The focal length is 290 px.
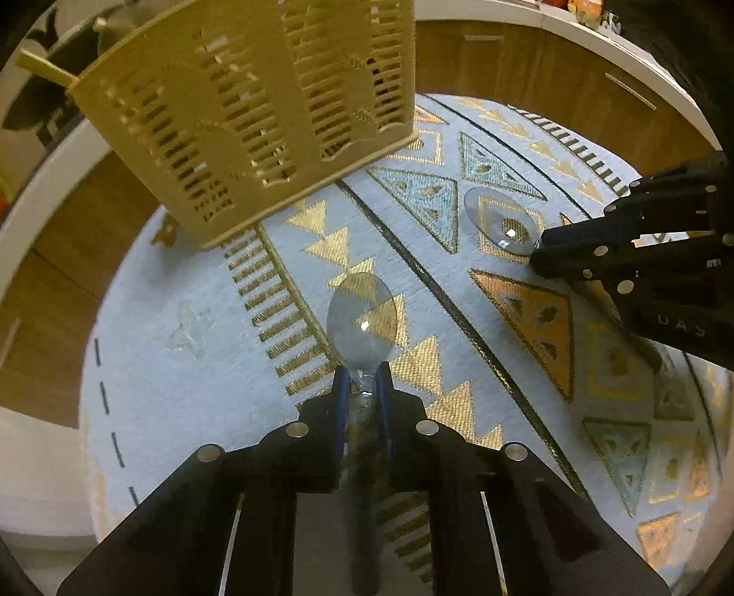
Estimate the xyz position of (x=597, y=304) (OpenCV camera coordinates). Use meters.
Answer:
(0.135, 0.003, 0.129)

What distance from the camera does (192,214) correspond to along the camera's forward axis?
0.478 ft

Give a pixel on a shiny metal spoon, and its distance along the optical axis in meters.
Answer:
[362,316], 0.141 meters

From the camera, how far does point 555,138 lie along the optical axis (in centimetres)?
18.9

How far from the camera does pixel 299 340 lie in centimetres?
13.9

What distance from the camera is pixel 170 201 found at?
0.13 metres

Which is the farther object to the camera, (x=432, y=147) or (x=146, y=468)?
(x=432, y=147)

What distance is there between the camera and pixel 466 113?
20.8 cm

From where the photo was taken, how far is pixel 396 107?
0.16 m

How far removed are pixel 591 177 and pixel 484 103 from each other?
0.403 feet

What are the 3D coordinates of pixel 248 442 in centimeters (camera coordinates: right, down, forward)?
(-5.8, 7.1, 12.0)

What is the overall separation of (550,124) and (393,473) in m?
0.30

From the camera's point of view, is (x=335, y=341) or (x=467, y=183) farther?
(x=467, y=183)

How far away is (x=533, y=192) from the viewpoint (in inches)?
6.48

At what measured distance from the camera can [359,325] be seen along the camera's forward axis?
13.9 cm

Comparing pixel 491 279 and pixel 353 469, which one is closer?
pixel 353 469

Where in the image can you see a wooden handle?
[41, 69]

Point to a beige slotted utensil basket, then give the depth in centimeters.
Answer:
(257, 111), 11.5 centimeters

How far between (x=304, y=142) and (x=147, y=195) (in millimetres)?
258

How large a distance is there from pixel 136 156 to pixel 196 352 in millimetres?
114
